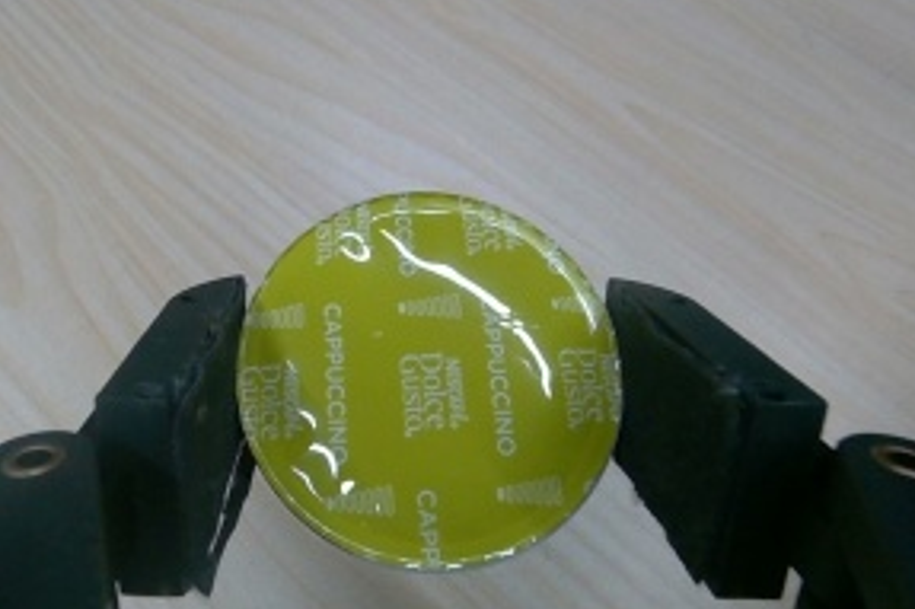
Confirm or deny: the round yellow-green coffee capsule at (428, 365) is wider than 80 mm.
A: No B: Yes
A
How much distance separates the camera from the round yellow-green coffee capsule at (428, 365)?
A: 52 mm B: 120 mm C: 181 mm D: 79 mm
D
